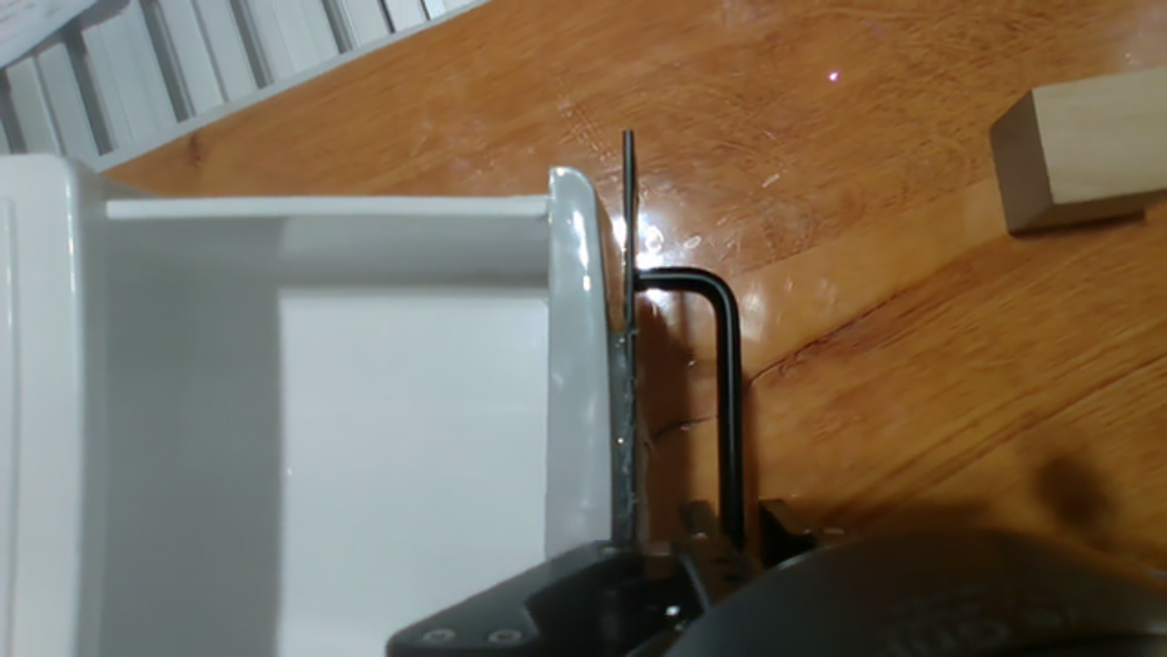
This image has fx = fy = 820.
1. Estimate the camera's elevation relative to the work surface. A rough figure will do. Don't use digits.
Thirty-eight centimetres.
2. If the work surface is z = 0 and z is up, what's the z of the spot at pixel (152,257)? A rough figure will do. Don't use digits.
Seventeen centimetres.
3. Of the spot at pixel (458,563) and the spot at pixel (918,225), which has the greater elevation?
The spot at pixel (458,563).
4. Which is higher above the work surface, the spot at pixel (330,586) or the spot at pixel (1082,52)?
The spot at pixel (330,586).
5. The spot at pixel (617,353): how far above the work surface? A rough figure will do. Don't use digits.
Eighteen centimetres.
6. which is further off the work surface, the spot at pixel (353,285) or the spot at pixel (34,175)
The spot at pixel (34,175).
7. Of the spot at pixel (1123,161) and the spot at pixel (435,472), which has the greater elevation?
The spot at pixel (435,472).
